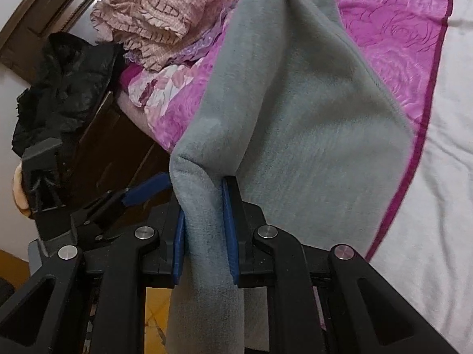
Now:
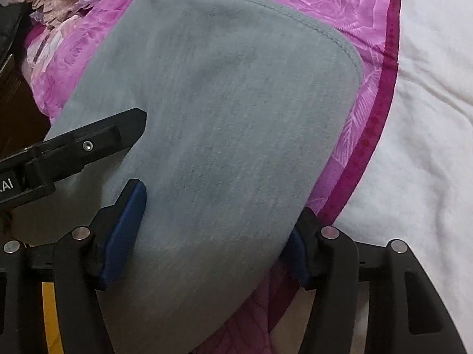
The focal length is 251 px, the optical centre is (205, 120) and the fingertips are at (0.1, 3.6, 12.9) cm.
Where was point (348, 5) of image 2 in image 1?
[402, 83]
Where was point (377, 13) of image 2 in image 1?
[420, 90]
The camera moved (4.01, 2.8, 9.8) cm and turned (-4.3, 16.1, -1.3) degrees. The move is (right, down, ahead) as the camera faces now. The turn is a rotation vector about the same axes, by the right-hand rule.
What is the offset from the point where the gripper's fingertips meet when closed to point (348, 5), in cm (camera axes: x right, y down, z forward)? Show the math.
Same point in image 1: (402, 83)
Lens distortion: too large to triangulate
Estimated depth ≈ 13.1 cm
Right of the camera ≈ 9.3 cm
Down from the camera ≈ -7.5 cm
Offset = (right, down, depth) - fingertips = (9.3, -7.5, 13.1) - (0.1, 3.6, 12.9) = (9.2, -11.1, 0.2) cm
Would the fingertips close on that exact spot? no
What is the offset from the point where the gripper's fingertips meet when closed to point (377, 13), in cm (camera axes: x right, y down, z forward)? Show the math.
Same point in image 1: (420, 90)
Lens distortion: too large to triangulate
Estimated depth ≈ 11.9 cm
Right of the camera ≈ 10.8 cm
Down from the camera ≈ -6.7 cm
Offset = (right, down, depth) - fingertips = (10.8, -6.7, 11.9) - (0.1, 3.6, 12.9) = (10.7, -10.3, -1.0) cm
Would the fingertips close on that exact spot? no
